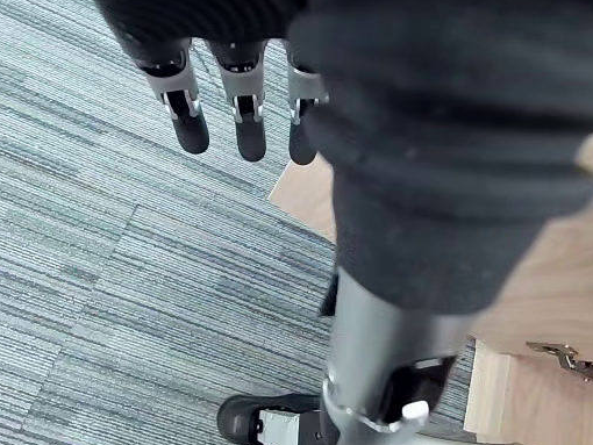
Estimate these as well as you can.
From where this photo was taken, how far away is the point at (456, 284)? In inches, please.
It's roughly 2.5 inches from the lens.
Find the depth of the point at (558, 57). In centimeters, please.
3.7 centimeters, roughly.
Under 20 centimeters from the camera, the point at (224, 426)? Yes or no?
No
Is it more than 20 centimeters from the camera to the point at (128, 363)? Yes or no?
Yes
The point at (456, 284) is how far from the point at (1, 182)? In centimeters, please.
Straight line: 57.8 centimeters.
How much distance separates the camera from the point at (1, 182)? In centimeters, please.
Estimated at 45.9 centimeters.
